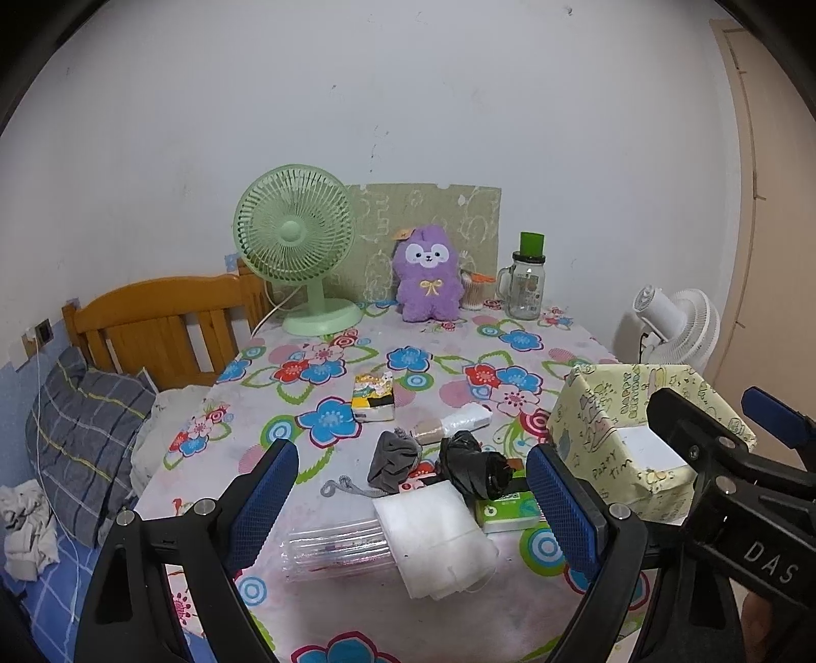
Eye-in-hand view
Q1. To reach the purple plush toy, does the white fan need to go left or right, judging by the image?
A1. left

Q2. Would a finger opening of 21 cm be too small for the purple plush toy?
A2. no

